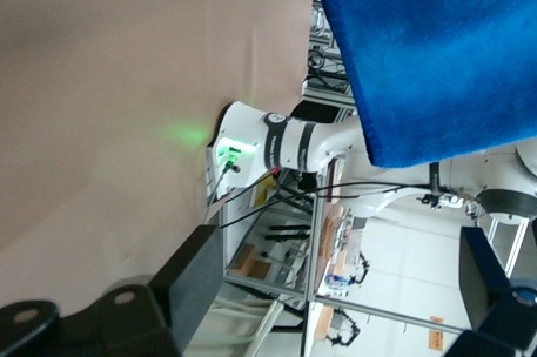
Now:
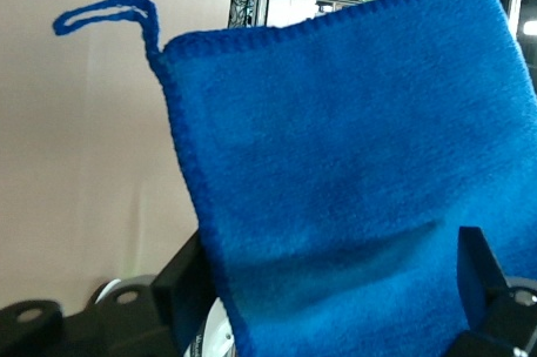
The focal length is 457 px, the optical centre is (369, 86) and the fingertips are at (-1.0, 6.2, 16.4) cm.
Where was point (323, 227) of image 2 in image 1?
[415, 23]
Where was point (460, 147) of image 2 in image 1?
out of view
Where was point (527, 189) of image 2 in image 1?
out of view
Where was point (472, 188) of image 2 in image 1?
[529, 0]
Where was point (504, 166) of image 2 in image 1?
out of view
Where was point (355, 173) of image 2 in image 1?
out of view
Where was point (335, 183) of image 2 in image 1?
out of view
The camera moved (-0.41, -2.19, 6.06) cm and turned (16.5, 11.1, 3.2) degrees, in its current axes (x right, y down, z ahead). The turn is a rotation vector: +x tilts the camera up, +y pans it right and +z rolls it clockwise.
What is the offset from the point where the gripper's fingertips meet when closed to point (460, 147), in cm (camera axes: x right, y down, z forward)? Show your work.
In image 1: out of view, so can't triangulate
Depth ≈ 17.5 cm
Right of the camera = (x − centre x) × depth ÷ focal length = (460 − 369) × 17.5 ÷ 457 = 3.5 cm
Down from the camera = (y − centre y) × depth ÷ focal length = (147 − 86) × 17.5 ÷ 457 = 2.3 cm
Offset = (right, down, depth) − fingertips = (3.5, 2.3, 17.5) − (-1.0, 6.2, 16.4) = (4.5, -3.9, 1.1) cm
Between the fingers? no
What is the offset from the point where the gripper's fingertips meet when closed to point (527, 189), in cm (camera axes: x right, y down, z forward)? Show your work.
In image 1: out of view, so can't triangulate
Depth ≈ 17.8 cm
Right of the camera = (x − centre x) × depth ÷ focal length = (527 − 369) × 17.8 ÷ 457 = 6.2 cm
Down from the camera = (y − centre y) × depth ÷ focal length = (189 − 86) × 17.8 ÷ 457 = 4.0 cm
Offset = (right, down, depth) − fingertips = (6.2, 4.0, 17.8) − (-1.0, 6.2, 16.4) = (7.2, -2.2, 1.4) cm
Between the fingers? no
